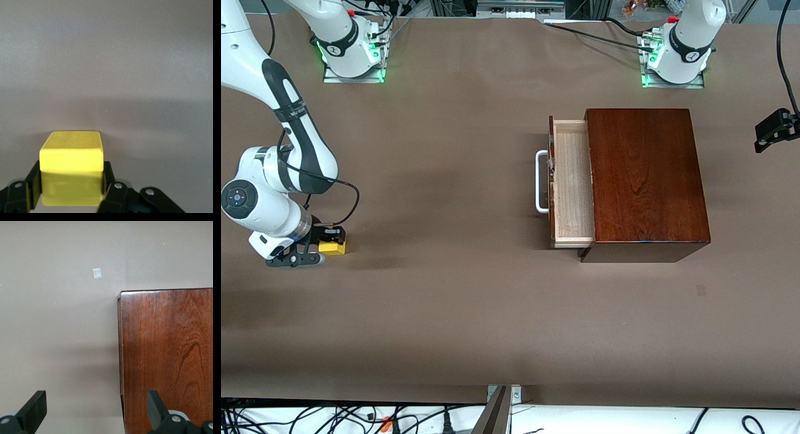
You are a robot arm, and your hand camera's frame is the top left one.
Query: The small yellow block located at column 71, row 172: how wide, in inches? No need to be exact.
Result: It measures about 2in.
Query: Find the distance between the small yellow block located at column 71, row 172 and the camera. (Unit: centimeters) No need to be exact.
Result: Somewhere near 13cm.
